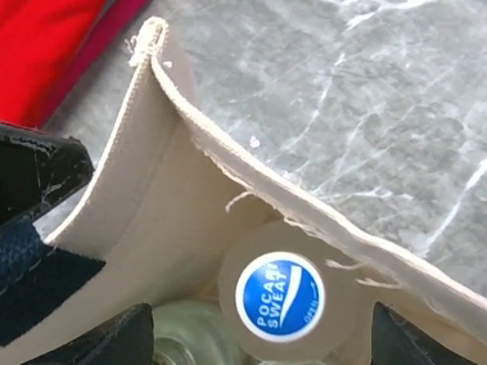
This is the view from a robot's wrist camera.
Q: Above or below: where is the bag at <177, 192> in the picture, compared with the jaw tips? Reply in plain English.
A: The bag at <177, 192> appears above the jaw tips in the picture.
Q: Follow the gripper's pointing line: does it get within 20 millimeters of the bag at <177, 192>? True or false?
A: false
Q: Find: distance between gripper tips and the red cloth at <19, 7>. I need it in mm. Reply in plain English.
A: Distance from the fingertips to the red cloth at <19, 7>: 318 millimeters.
